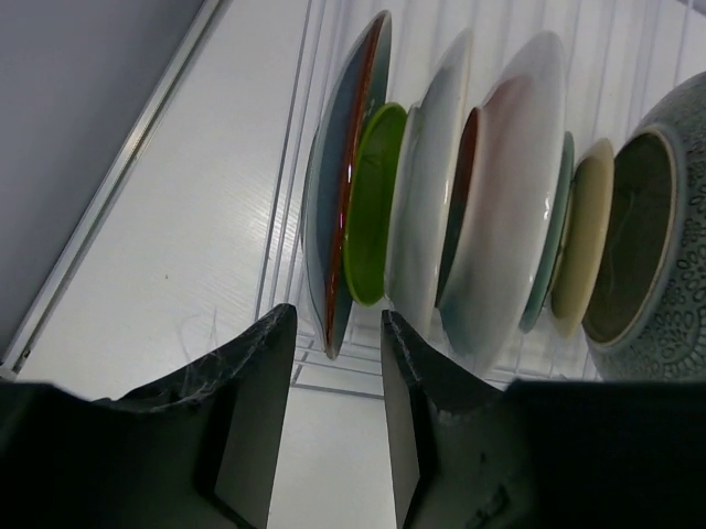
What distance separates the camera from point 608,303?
0.273 m

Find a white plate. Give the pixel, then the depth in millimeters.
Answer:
[514, 200], 196 millimeters

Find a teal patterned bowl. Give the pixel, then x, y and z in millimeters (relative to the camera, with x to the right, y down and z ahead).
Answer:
[650,243], at (166, -14, 239)

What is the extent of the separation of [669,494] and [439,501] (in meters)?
0.039

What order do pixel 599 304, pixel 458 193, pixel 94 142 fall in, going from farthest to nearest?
pixel 94 142
pixel 599 304
pixel 458 193

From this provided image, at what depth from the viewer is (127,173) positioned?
0.406 m

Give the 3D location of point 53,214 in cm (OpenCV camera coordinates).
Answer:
(-27.7, -5.0, 39.6)

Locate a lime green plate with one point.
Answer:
[373,204]

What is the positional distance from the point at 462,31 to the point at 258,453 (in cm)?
42.0

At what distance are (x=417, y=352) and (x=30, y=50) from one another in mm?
362

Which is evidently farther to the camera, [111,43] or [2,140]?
[111,43]

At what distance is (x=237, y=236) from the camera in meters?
0.404

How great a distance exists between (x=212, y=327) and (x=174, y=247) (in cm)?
8.3

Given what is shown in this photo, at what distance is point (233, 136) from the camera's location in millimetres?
403

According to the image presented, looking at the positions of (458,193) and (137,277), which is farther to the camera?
(137,277)

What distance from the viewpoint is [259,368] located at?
9.8 centimetres

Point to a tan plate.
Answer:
(581, 237)

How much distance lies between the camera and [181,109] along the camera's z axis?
1.326 ft

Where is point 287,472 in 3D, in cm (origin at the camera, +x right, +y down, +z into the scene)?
(-6.2, 19.1, 40.4)

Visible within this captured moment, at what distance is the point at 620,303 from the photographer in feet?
0.855

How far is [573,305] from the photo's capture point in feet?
0.922
